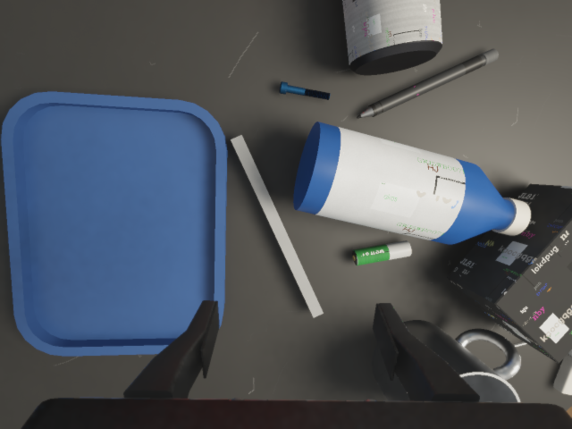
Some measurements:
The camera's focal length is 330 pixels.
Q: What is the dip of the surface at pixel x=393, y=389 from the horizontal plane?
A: 89 deg
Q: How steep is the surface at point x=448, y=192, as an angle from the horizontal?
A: 8 deg
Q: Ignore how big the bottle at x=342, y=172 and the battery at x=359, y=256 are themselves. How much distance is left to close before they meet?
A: 14 millimeters
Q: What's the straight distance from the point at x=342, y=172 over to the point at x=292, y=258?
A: 95 millimeters
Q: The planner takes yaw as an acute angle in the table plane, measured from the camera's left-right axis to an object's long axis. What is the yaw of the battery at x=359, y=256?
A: 8 deg
